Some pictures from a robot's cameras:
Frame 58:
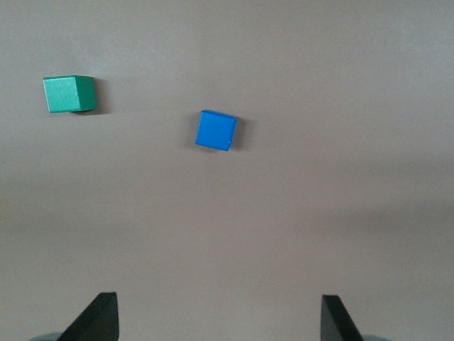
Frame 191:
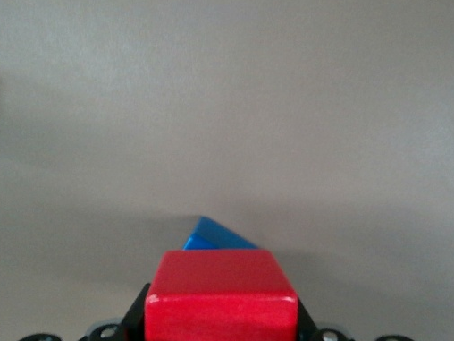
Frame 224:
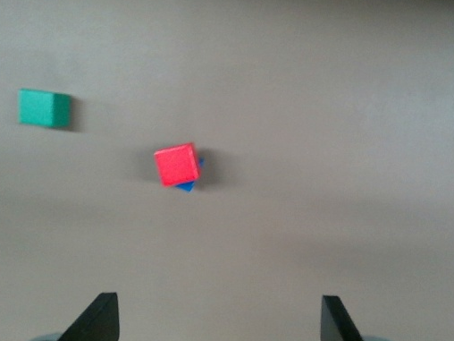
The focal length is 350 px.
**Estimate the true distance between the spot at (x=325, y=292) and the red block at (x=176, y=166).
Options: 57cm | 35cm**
35cm

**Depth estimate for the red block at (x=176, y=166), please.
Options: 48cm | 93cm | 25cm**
48cm

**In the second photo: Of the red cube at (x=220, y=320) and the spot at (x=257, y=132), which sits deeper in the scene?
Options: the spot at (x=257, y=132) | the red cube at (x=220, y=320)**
the spot at (x=257, y=132)

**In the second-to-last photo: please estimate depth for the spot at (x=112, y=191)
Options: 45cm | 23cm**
23cm

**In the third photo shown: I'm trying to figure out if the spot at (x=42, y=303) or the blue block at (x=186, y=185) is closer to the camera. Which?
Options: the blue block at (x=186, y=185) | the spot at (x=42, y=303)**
the blue block at (x=186, y=185)

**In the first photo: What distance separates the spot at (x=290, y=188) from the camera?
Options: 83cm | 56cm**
56cm

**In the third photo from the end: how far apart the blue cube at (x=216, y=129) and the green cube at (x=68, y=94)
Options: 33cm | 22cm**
22cm

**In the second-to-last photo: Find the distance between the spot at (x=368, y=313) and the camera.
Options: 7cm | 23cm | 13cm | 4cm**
23cm

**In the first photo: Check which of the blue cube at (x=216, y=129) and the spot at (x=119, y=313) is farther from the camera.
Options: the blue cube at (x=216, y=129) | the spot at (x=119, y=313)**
the spot at (x=119, y=313)

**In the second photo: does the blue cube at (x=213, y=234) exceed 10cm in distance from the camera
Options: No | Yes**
Yes

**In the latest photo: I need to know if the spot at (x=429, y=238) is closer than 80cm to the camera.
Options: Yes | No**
Yes

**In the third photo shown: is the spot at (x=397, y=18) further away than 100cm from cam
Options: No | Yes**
No

